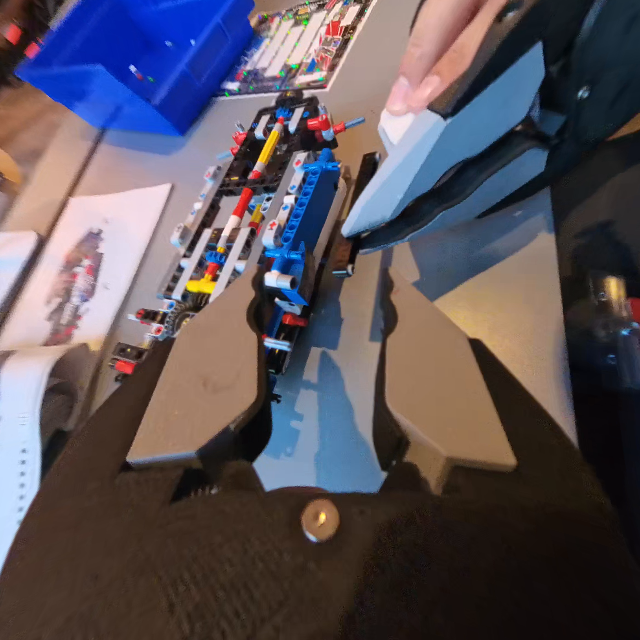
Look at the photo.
The partly built lego chassis at x=273, y=203 has a depth from the camera of 192 mm.
The estimated depth of the blue side beam at x=306, y=207 from the camera is 174 mm.
The estimated depth of the grey table at x=478, y=313 from the camera is 188 mm.
